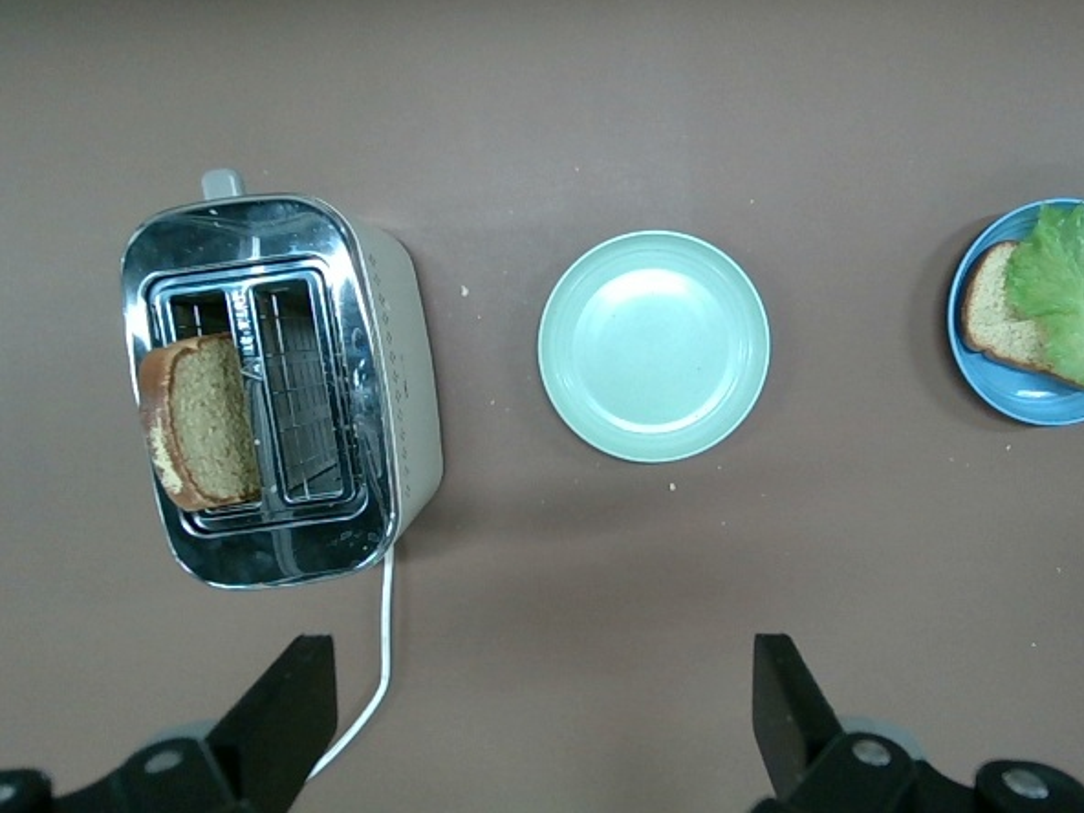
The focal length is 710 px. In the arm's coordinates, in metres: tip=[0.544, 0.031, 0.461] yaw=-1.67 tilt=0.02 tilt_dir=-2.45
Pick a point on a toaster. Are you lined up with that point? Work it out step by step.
Toaster: pixel (396, 374)
Going straight down, the gripper lands at: (573, 399)
Error right in the image ≈ -0.118 m
Error up in the image ≈ 0.036 m
Image right, in the arm's axes = (cos(yaw), sin(yaw)) = (cos(-1.67), sin(-1.67)) = (-0.099, -0.995)
Image up, in the arm's axes = (-sin(yaw), cos(yaw)) = (0.995, -0.099)
Move = error right × image right + error up × image up = -0.118 × (-0.099, -0.995) + 0.036 × (0.995, -0.099) = (0.048, 0.114) m
New position = tip + move = (0.544, 0.031) + (0.048, 0.114) = (0.592, 0.145) m
Length of the move = √(0.048² + 0.114²) = 0.124 m
Lined up (within 0.02 m)? 0.124 ≥ 0.02, so no
